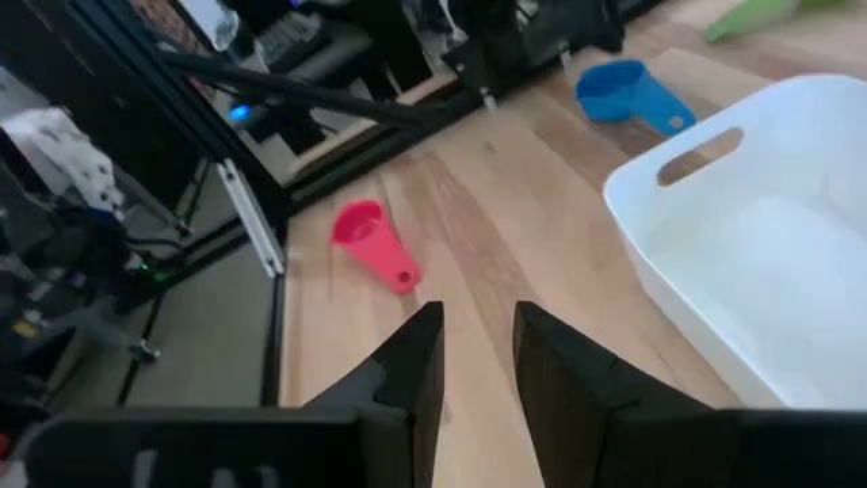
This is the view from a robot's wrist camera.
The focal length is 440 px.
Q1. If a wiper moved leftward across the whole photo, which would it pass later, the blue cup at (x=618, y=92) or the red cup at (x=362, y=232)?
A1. the red cup

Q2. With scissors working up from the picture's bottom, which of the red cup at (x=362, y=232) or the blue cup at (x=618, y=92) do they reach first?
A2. the red cup

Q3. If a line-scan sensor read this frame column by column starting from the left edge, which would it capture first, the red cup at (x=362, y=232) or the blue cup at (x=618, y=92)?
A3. the red cup

